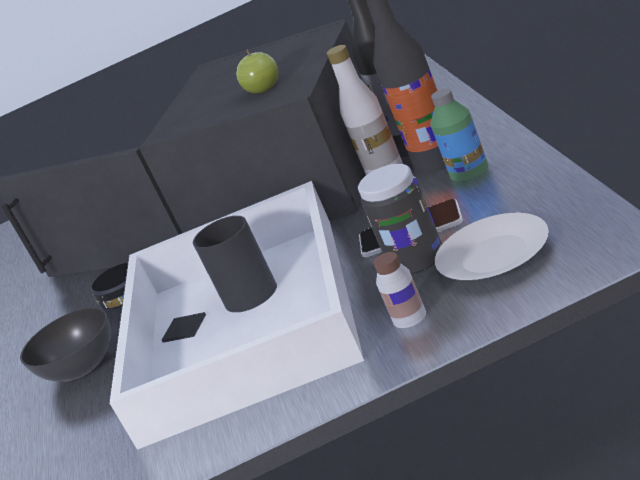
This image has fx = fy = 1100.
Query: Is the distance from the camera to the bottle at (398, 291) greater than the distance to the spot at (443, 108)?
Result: no
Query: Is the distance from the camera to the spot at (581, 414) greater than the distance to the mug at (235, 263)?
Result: yes
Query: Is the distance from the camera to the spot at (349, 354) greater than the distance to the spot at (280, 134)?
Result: no
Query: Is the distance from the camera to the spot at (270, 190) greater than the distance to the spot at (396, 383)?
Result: yes
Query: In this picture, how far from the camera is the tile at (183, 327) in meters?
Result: 1.56 m
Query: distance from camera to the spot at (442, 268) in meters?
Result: 1.41 m
